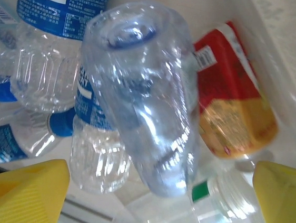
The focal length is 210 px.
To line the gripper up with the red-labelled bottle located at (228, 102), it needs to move forty-four millimetres right.
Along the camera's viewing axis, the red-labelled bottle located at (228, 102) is one hundred thirty-five millimetres out.
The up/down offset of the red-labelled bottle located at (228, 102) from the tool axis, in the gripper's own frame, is eight millimetres up.
